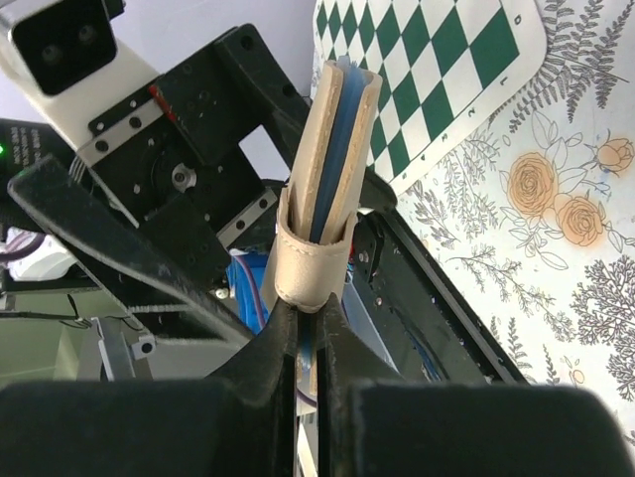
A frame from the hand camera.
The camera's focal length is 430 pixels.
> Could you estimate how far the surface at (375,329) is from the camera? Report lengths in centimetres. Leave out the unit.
52.0
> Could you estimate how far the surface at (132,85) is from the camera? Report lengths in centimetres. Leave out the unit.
21.4
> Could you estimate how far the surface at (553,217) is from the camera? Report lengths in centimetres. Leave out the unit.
25.5
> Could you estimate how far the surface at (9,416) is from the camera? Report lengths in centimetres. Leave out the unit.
3.1
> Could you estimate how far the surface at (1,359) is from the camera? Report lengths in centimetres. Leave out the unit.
303.2
